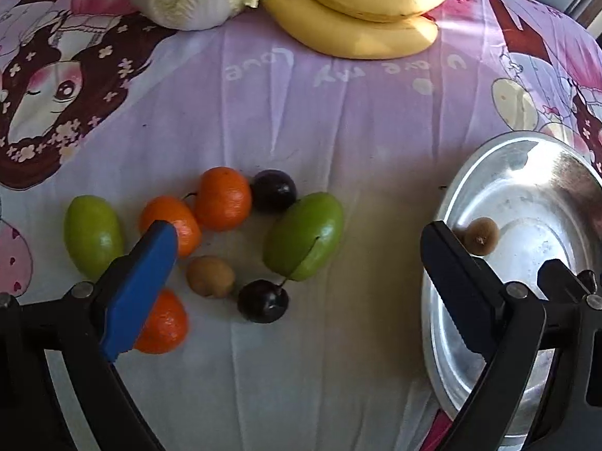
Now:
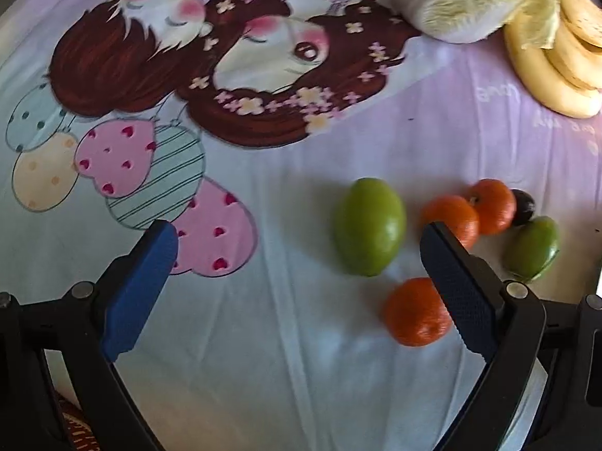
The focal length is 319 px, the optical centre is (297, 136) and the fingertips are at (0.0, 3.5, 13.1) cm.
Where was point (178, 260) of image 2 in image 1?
out of view
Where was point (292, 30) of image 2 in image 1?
[58, 74]
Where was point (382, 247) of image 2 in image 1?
[92, 259]
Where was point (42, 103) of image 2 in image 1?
out of view
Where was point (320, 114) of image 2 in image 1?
[69, 144]
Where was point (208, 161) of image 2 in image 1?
[2, 206]
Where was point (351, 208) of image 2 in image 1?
[66, 227]
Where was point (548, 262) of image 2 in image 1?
[316, 250]
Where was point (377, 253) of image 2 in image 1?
[88, 265]
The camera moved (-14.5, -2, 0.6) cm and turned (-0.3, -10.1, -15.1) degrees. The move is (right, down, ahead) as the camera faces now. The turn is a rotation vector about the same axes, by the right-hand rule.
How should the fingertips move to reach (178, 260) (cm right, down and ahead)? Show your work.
Same point in image 1: out of view, so can't triangulate
Depth by eye ≈ 16.5 cm
Right of the camera ≈ -6.9 cm
Down from the camera ≈ 7.1 cm
From the fingertips = (right, down, depth) - fingertips = (-6.9, 7.1, 16.5) - (0.0, 3.5, 13.1) = (-6.9, 3.6, 3.4) cm
Is that point where the fingertips would close? no
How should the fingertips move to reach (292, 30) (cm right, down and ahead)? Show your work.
Same point in image 1: (58, 74)
Lens distortion: too large to triangulate
Depth by eye ≈ 24.8 cm
Right of the camera ≈ -0.3 cm
Down from the camera ≈ -8.6 cm
From the fingertips = (right, down, depth) - fingertips = (-0.3, -8.6, 24.8) - (0.0, 3.5, 13.1) = (-0.3, -12.1, 11.7) cm
Is that point where the fingertips would close? no
